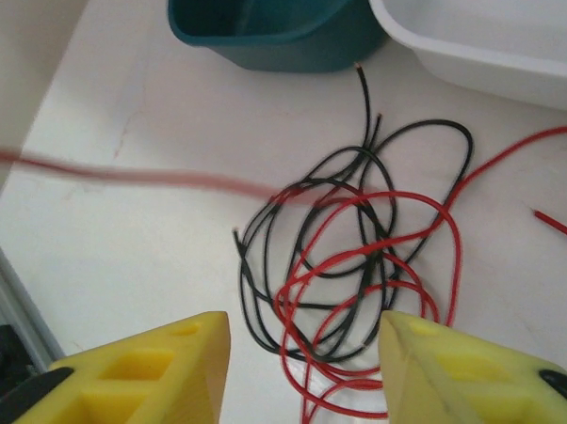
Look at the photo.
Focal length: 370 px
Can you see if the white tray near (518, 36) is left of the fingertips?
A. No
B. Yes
A
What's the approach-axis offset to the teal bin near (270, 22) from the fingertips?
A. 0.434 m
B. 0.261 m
B
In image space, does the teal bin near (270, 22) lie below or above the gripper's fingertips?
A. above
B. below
A
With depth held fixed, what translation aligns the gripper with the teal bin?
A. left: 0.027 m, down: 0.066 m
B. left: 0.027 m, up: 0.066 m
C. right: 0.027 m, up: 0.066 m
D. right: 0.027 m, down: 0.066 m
B
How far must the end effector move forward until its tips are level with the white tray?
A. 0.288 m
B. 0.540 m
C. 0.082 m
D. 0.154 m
D
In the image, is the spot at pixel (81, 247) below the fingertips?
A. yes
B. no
B
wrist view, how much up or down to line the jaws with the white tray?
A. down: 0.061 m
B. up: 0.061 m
B
